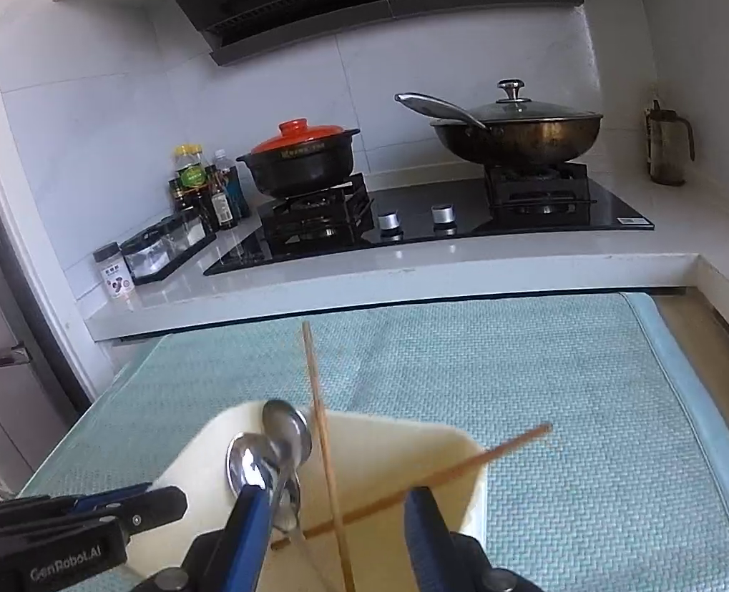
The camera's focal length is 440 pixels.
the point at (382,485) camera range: 21.8 cm
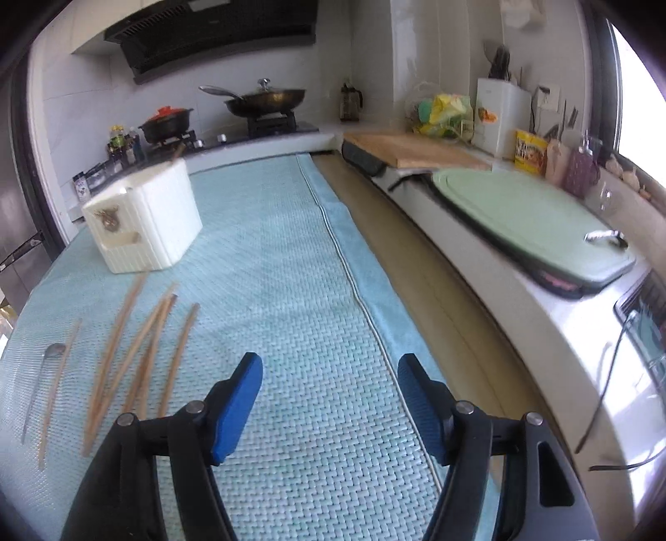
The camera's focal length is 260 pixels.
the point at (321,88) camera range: 99.4 cm
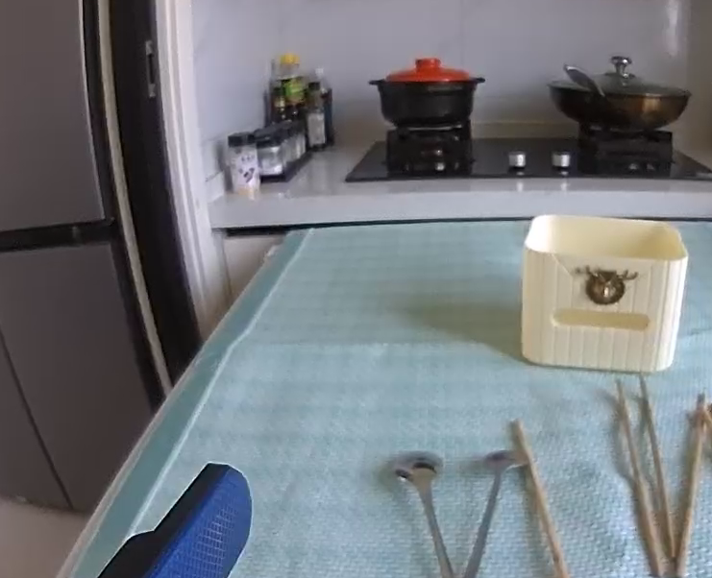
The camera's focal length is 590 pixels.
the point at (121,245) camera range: 110.4 cm
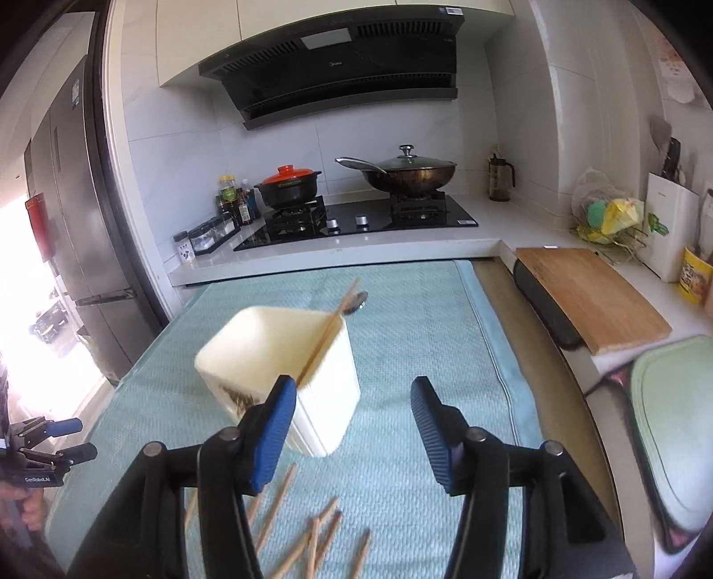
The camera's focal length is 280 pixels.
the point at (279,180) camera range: 82.5 cm
